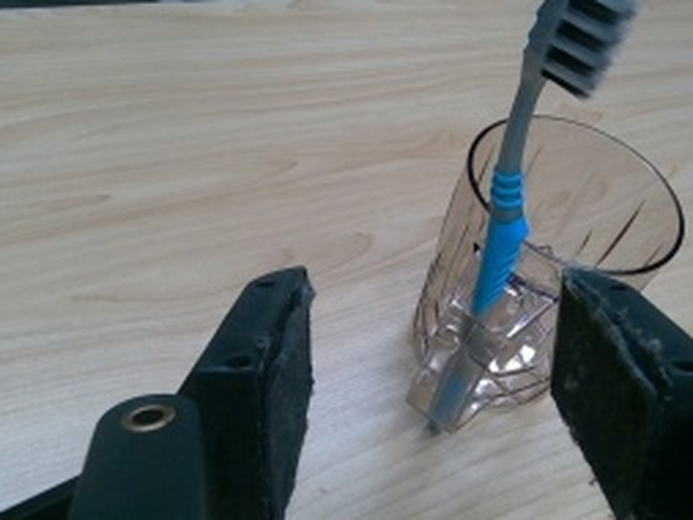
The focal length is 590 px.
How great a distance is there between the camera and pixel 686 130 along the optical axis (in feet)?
1.39

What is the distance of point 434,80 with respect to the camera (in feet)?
1.34

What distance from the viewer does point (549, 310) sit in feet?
0.62

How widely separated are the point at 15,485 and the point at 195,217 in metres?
0.14

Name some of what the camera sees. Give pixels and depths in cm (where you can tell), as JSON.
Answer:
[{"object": "toothbrush", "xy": [502, 212], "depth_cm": 15.8}, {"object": "glass", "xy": [557, 275]}]

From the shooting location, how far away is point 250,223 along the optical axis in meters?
0.30

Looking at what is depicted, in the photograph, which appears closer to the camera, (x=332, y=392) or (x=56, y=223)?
(x=332, y=392)

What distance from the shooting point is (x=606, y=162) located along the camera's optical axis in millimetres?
227

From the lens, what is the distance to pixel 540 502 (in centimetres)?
23.0

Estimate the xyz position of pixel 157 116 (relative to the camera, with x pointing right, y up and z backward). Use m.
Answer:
(-0.106, 0.081, -0.344)

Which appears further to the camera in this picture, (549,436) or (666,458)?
(549,436)

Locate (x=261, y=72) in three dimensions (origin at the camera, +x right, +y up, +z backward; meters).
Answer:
(-0.053, 0.119, -0.384)

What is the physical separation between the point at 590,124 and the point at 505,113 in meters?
0.06

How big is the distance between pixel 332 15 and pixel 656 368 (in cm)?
42.3

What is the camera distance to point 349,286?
0.29 m

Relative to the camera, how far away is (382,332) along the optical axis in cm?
27.2

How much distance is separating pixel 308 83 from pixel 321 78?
1.2cm

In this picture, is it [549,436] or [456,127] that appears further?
[456,127]
